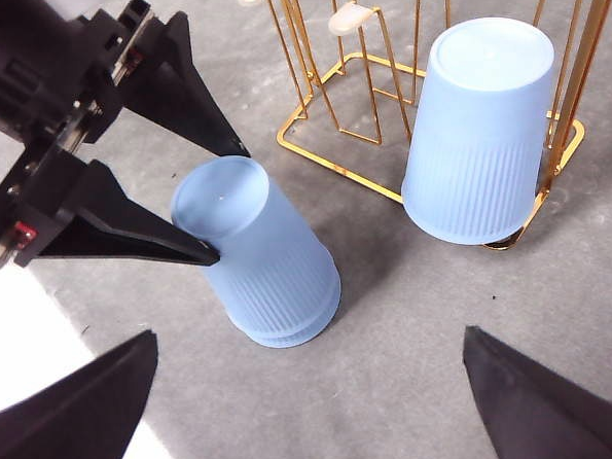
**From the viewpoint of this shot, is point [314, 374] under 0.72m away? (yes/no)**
Yes.

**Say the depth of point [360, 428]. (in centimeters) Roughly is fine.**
29cm.

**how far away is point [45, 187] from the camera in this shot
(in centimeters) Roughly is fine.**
18cm.

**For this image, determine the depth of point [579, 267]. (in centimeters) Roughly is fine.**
30cm.

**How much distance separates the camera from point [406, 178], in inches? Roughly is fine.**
12in.

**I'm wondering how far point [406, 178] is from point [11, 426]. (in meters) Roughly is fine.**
0.25m.

